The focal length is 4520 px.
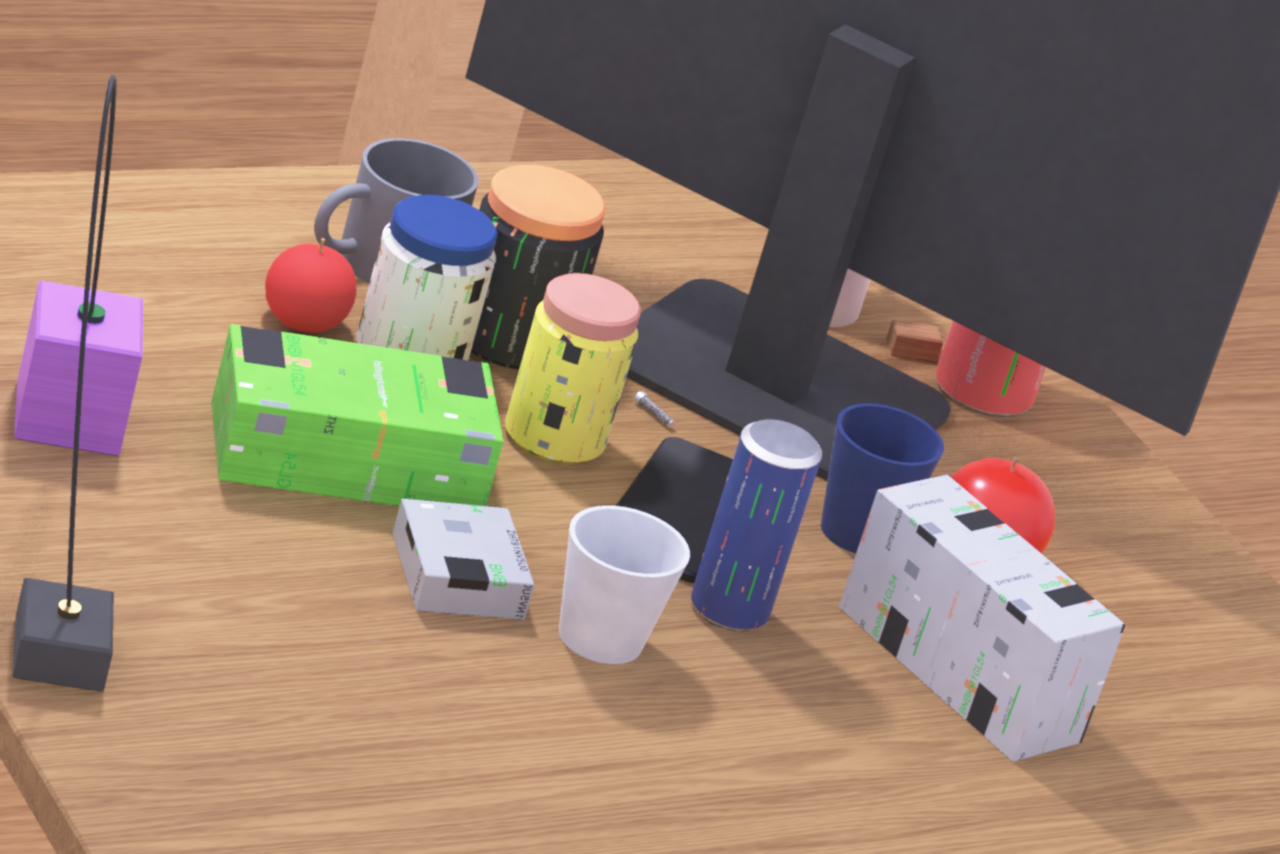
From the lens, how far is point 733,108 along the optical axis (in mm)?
3121

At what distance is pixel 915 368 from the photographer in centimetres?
326.3

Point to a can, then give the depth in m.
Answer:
[756,525], 2.856 m

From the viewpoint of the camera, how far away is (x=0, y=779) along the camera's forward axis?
412.0 cm

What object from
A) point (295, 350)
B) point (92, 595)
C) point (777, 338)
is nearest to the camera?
point (92, 595)

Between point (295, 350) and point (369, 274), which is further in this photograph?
point (369, 274)

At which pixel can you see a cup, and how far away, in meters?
(617, 581), 2.788 meters

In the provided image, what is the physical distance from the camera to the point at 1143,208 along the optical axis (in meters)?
2.995

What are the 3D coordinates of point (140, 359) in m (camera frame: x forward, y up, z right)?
(2.853, 0.043, -0.316)

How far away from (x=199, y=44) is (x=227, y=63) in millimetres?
50

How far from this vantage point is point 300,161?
17.312 feet

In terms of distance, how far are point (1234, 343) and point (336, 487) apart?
274.0 centimetres

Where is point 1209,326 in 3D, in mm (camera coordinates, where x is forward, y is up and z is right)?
(3001, 67, 379)

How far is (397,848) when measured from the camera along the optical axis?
261.1 centimetres

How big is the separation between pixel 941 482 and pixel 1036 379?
30.9 centimetres

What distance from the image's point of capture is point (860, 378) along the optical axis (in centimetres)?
320.8

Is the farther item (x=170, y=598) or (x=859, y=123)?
(x=859, y=123)

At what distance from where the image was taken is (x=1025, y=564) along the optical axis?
2.877 m

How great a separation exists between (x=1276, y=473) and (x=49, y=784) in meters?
2.869
